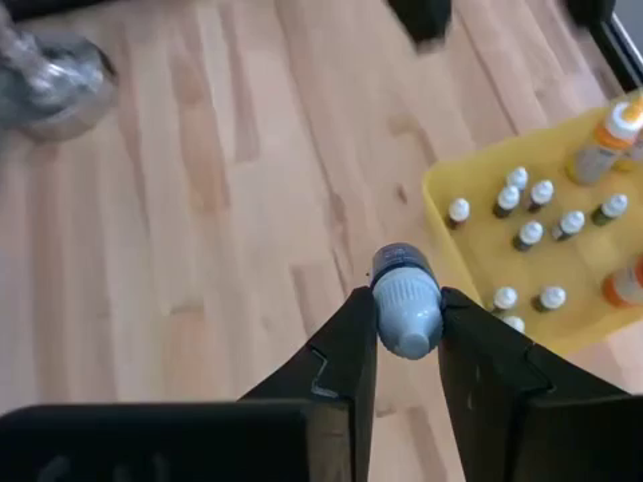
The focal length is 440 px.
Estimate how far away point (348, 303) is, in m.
0.095
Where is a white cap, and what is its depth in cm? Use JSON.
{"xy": [460, 208], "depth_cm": 40.1}
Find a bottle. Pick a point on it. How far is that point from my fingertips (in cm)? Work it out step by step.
Where the fingertips would meet: pixel (414, 312), depth: about 10.9 cm
Bottle: pixel (618, 131), depth: about 36.8 cm
Ahead = object depth - fingertip depth = 36.8 - 10.9 = 25.9 cm
Right of the fingertips: about 19.9 cm
Down from the fingertips: about -10.9 cm
Straight-line distance = sqrt(ahead^2 + right^2 + down^2) = sqrt(25.9^2 + 19.9^2 + (-10.9)^2) = 34.4 cm
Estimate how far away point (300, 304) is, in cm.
41.6
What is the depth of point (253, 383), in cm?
39.3
